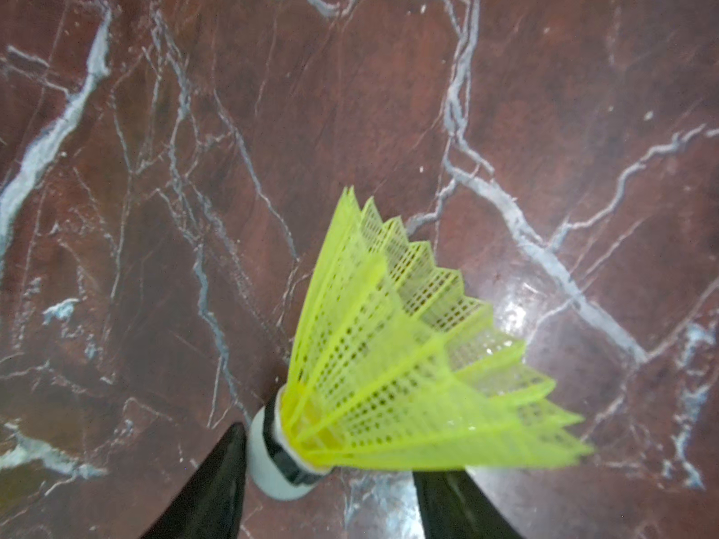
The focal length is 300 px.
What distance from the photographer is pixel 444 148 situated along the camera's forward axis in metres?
0.10

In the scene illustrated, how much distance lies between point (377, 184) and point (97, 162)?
102 mm

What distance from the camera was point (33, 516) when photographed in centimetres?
10.6

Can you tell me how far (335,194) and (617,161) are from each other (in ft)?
0.29

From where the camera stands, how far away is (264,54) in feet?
0.33

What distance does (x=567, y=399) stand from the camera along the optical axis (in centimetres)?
10.4

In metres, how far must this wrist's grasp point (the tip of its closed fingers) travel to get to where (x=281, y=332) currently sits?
0.04

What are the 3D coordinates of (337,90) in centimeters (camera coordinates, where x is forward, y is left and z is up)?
(10.0, 0.8, 5.6)

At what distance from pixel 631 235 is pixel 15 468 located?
0.762 ft

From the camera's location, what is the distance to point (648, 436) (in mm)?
105

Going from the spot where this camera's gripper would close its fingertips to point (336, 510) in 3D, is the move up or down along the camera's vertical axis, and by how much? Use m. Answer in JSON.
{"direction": "down", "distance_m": 0.028}

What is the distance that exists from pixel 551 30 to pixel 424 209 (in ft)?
0.21

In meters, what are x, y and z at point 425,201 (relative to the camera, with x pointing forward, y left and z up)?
(0.102, -0.021, 0.021)

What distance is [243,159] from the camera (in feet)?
0.33

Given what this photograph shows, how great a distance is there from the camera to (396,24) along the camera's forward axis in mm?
100

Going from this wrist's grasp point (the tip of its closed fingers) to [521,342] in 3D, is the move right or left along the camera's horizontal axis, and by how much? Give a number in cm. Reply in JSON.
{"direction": "right", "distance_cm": 6.1}

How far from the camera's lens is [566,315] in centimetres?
10.3

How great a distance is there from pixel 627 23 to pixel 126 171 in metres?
0.17

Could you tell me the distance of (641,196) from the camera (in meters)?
0.10

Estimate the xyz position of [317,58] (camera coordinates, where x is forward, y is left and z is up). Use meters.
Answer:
(0.100, 0.014, 0.066)

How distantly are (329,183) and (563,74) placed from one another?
0.259 feet

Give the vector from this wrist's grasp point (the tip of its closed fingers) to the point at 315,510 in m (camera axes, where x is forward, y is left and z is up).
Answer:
(0.010, 0.006, -0.029)
